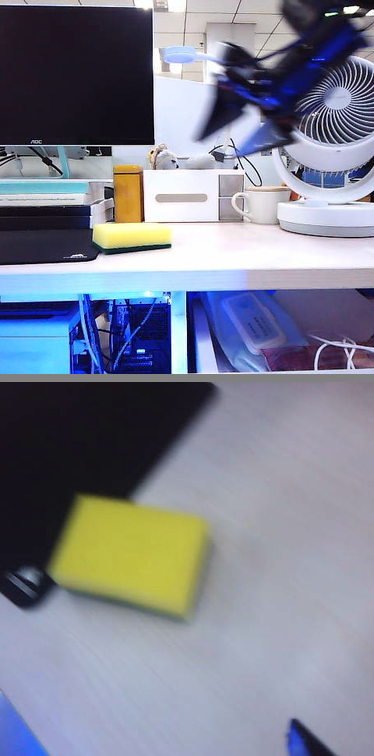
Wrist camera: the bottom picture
4 cm of clearance, enough for the yellow block at pixel [132, 555]? Return a boolean. Answer: false
how big is the yellow block at pixel [132, 555] lengthwise
(in centimetres) Answer: about 10.7 cm
Work out how far the yellow block at pixel [132, 555] is from the camera's viewpoint. (in centimetres) Answer: about 25.7 cm
